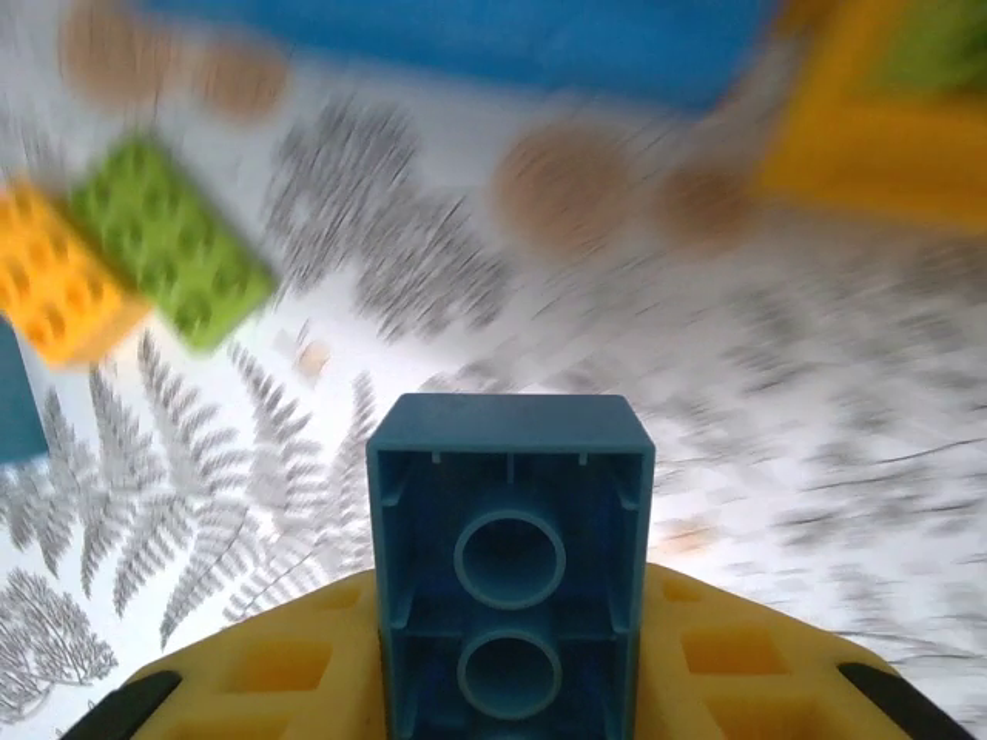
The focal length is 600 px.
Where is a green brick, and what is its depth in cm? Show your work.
Pixel: (145, 215)
Opposite edges: (99, 168), (241, 320)
Size in the image = √((241 − 99)² + (320 − 168)²) = 208 px
Actual size ≈ 6.3 cm
Depth = focal length × actual size / size in the image = 600 × 6.3 / 208 = 18.2 cm
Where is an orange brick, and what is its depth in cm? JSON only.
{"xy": [73, 309], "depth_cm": 17.4}
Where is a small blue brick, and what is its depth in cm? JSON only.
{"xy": [22, 435], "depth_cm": 18.9}
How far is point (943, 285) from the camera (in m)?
0.174
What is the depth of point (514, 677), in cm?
7.4
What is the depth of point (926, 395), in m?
0.176
